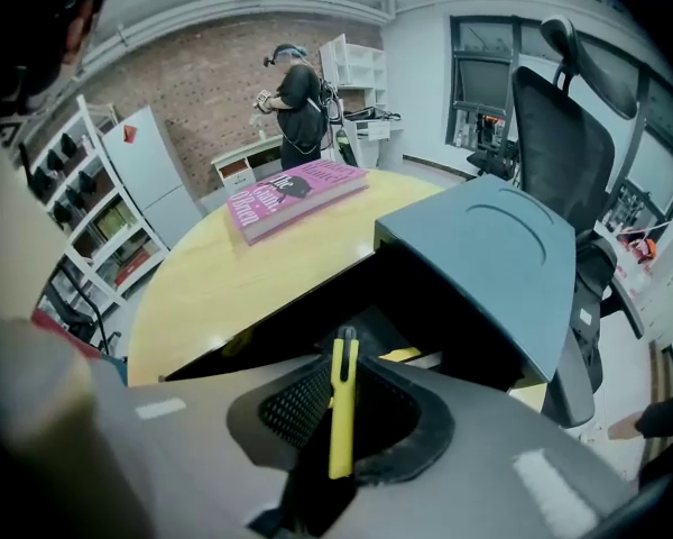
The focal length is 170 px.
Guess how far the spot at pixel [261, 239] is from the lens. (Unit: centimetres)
Maybe 23.2 cm.

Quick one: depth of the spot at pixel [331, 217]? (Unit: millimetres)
That's 243 mm.

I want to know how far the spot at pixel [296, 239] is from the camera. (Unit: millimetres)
Estimated at 219 mm.

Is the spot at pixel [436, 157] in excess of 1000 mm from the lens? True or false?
True

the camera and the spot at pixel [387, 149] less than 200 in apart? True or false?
True

